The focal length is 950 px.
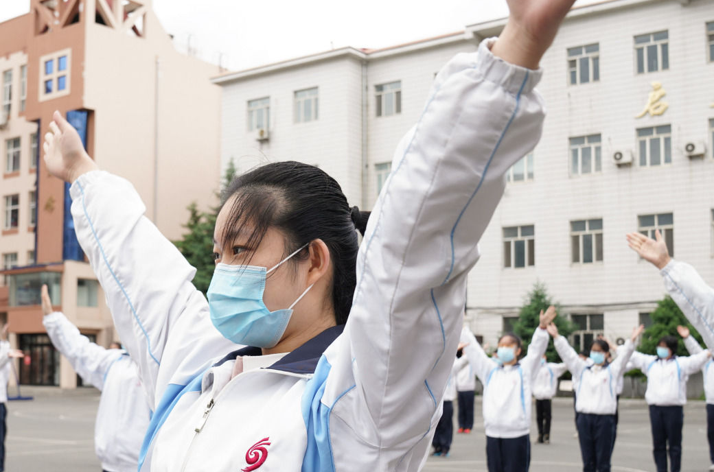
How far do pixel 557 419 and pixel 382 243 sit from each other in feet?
91.6

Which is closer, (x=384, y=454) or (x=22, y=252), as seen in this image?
(x=384, y=454)

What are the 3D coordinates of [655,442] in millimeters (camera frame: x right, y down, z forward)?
(4402, 3056, 14058)

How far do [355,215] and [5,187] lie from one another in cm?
5130

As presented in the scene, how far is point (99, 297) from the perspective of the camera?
47.6m

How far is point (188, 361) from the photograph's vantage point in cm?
222

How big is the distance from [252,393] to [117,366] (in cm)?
577

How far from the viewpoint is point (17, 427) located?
78.9 feet

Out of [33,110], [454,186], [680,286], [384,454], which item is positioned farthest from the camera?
[33,110]

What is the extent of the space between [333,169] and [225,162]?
247 inches

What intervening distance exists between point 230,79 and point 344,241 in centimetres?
4208

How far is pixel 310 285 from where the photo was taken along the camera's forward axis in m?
2.07

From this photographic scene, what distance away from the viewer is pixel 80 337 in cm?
791

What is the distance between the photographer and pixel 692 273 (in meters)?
4.64

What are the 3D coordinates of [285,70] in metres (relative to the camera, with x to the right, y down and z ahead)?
(-3.07, -7.08, 41.25)

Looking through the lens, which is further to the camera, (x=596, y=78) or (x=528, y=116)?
(x=596, y=78)

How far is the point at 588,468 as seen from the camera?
12.0 m

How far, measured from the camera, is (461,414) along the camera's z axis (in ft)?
75.1

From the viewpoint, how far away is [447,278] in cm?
160

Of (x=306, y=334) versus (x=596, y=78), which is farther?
(x=596, y=78)

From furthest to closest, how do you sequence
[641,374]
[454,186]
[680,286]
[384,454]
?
[641,374] > [680,286] > [384,454] > [454,186]

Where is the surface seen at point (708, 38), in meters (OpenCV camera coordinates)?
(11.79, -6.61, 32.95)

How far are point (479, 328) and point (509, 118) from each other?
35468 mm
